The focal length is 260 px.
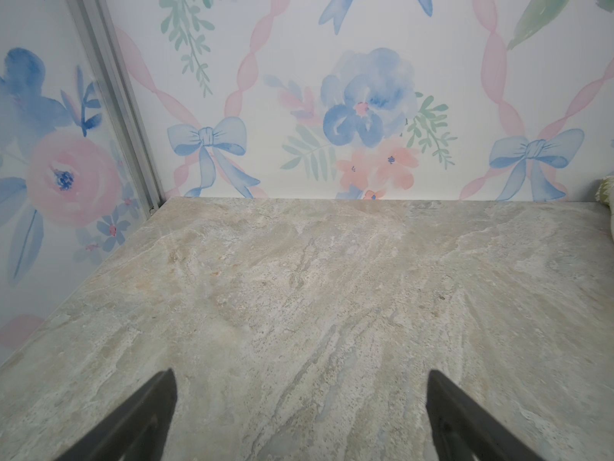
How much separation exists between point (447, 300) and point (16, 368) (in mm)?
411

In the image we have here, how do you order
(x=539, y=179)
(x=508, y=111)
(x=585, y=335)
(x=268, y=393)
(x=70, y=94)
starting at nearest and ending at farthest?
(x=268, y=393) → (x=585, y=335) → (x=70, y=94) → (x=508, y=111) → (x=539, y=179)

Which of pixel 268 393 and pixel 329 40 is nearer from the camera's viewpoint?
pixel 268 393

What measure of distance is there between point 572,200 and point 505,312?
395 millimetres

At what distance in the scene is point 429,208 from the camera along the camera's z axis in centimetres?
44.5

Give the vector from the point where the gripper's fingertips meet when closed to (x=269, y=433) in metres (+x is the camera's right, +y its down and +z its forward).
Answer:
(-0.023, 0.081, 0.086)

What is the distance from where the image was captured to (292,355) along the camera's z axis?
22.8 cm

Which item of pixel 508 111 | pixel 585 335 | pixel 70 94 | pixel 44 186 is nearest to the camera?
pixel 585 335

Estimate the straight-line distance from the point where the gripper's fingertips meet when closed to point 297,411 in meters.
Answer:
0.123

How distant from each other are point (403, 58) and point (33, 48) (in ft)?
1.575

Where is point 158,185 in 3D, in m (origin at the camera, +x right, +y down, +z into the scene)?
(-0.287, -0.080, 0.490)

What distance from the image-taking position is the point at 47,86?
315 mm

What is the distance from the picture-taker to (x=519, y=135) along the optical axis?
447 mm

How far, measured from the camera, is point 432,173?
18.88 inches

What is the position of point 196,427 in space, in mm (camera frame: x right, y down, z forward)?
(-80, 133, 181)

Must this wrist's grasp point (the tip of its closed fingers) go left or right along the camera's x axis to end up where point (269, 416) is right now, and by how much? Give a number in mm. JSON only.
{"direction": "left", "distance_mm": 24}

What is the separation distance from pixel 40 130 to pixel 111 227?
0.509 ft

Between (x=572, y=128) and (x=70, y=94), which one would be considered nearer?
(x=70, y=94)

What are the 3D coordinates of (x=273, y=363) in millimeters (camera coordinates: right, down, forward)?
(-30, 108, 221)

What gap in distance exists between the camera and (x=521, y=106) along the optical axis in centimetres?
42.6

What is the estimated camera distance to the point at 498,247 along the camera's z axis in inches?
14.02

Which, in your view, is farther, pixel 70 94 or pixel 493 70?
pixel 493 70

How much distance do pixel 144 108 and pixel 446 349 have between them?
0.538 metres

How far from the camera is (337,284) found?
298 mm

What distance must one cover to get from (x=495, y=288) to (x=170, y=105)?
52.8 cm

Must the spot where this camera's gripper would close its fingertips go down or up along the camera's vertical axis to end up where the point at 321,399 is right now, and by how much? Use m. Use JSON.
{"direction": "down", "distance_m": 0.069}

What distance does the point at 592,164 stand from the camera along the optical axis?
1.532 feet
